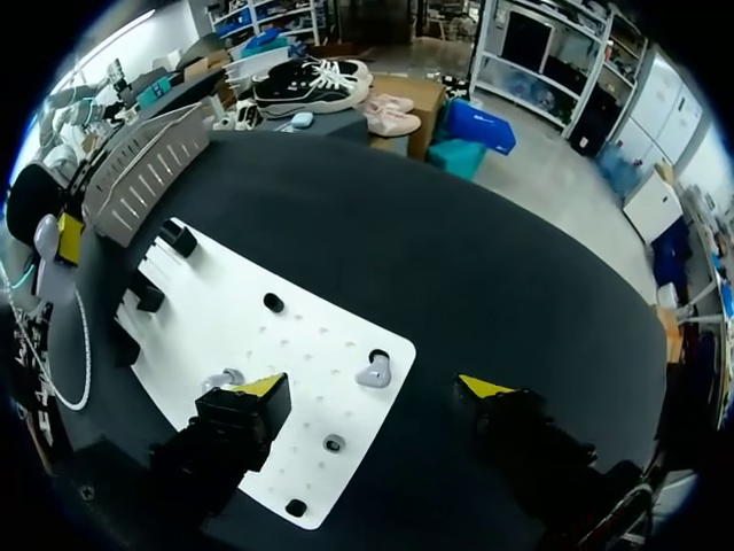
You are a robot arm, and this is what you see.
**Question:** What's the distance between the tiny earbud located at (x=373, y=370) and point (x=250, y=226)?
A: 17.3 cm
B: 4.4 cm
C: 8.7 cm
**Answer:** A

**Question:** Determine whether the tiny earbud located at (x=373, y=370) is positioned at a distance of less than 6.9 cm from the camera.
A: Yes
B: No
**Answer:** B

**Question:** I'd like to know which is nearer the camera: point (x=295, y=396) or point (x=434, y=218).
A: point (x=434, y=218)
B: point (x=295, y=396)
**Answer:** B

**Question:** Along the viewing direction, how far away is point (x=559, y=351)?
A: 3.2 cm
B: 6.9 cm
C: 15.0 cm
D: 32.2 cm
**Answer:** C

